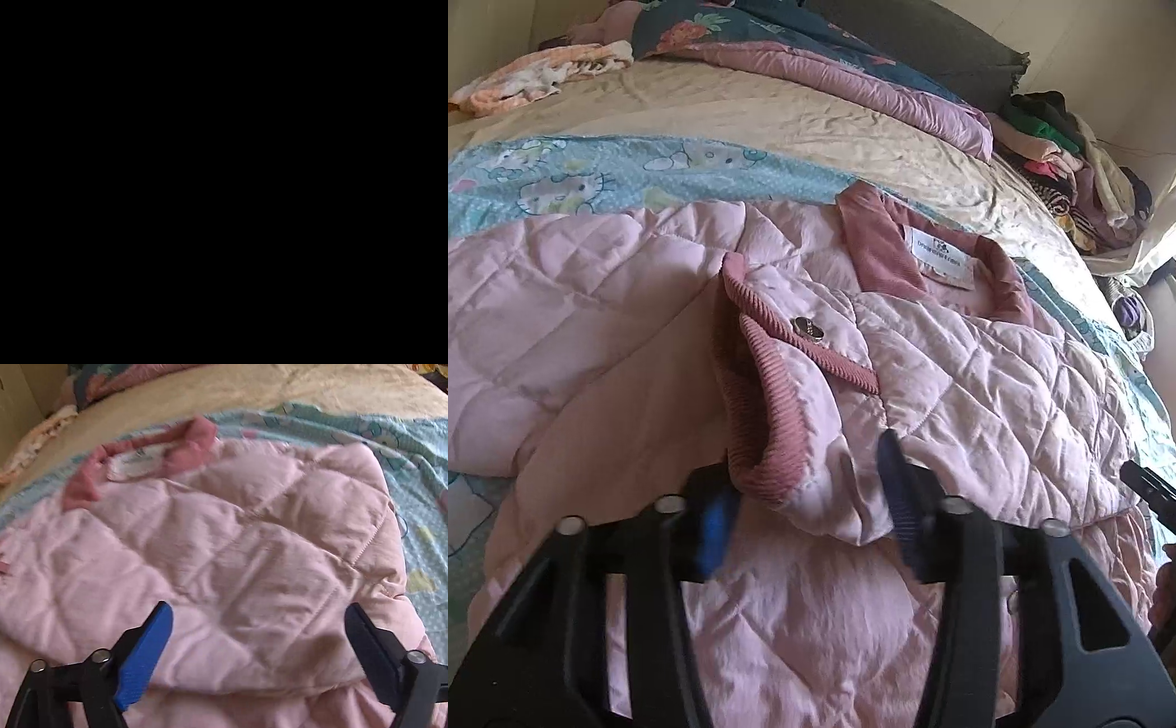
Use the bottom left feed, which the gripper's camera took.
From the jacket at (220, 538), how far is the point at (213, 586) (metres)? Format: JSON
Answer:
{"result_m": 0.033}
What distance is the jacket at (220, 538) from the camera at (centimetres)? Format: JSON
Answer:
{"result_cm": 15.8}
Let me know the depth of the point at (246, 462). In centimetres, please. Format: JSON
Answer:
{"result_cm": 18.9}
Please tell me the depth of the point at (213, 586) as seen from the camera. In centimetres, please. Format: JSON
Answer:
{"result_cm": 14.2}
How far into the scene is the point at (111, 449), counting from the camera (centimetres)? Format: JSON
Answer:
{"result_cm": 34.8}
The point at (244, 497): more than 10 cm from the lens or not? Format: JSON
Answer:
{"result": true}
